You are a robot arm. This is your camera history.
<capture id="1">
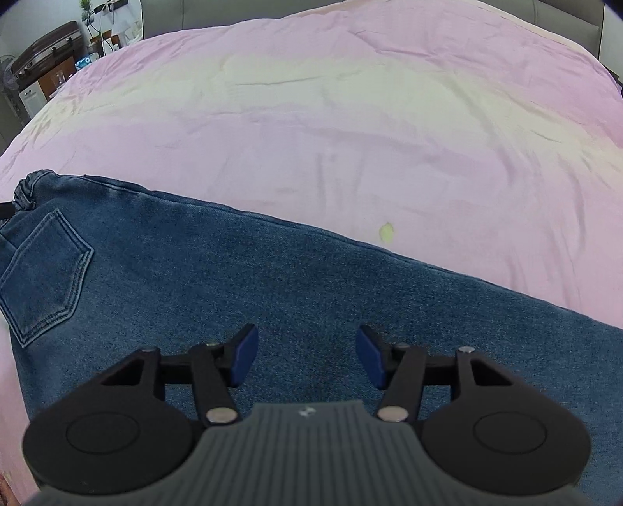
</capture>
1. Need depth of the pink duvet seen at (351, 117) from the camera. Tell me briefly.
Approximately 14.1 inches.
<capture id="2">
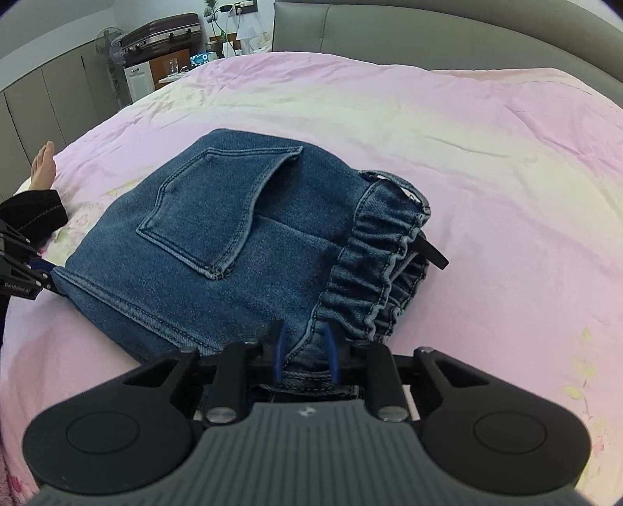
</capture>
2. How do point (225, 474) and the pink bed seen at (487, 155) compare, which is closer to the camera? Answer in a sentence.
Point (225, 474) is closest.
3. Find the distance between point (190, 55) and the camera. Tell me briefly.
Close to 60.8 inches.
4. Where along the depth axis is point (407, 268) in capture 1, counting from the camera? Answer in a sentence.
Its depth is about 8.5 inches.
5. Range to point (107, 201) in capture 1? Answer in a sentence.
It's roughly 11.0 inches from the lens.
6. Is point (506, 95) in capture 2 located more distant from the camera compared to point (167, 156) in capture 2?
Yes
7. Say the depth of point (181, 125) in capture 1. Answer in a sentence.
Point (181, 125) in capture 1 sits about 15.7 inches away.
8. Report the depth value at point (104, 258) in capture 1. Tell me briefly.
About 9.4 inches from the camera.
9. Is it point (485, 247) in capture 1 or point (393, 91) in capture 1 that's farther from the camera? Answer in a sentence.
Point (393, 91) in capture 1 is the farther one.
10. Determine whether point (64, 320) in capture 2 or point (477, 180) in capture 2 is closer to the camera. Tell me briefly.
Going with point (64, 320) in capture 2.
